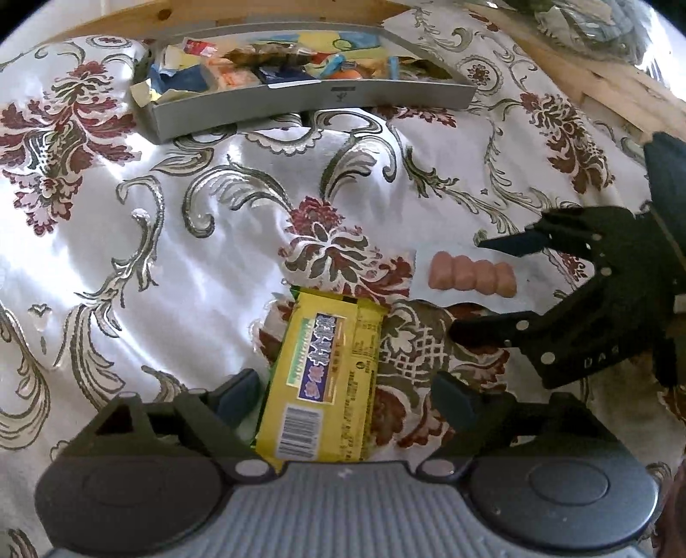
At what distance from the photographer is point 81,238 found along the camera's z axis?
0.15 meters

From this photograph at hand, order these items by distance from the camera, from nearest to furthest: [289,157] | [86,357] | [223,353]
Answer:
[86,357] → [223,353] → [289,157]

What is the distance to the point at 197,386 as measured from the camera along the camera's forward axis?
0.451 ft

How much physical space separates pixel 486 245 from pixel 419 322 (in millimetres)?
100

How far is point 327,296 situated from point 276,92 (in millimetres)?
182

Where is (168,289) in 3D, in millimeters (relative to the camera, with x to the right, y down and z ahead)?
(-104, -5, 166)

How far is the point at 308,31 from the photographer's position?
1.197 feet

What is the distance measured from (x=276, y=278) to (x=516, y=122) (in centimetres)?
37.1

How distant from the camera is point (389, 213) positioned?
0.24 meters

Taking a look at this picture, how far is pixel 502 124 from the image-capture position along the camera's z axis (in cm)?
34.5

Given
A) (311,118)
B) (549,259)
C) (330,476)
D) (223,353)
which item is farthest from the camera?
(311,118)

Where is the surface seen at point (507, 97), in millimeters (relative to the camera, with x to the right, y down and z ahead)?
(220, -273, 327)

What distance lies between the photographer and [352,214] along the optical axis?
0.738 ft

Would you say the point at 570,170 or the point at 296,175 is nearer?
the point at 296,175

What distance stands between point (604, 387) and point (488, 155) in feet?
0.90

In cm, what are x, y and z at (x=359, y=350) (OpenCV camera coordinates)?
(0.7, 2.7, 16.3)

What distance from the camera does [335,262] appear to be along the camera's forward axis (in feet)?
0.67

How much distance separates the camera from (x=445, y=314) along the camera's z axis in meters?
0.19

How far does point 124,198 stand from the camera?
5.82 inches

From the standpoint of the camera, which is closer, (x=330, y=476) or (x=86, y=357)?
(x=330, y=476)

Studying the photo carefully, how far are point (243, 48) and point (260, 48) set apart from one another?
0.052 ft

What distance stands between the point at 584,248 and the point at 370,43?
0.46 metres

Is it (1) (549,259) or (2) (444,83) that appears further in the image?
(2) (444,83)
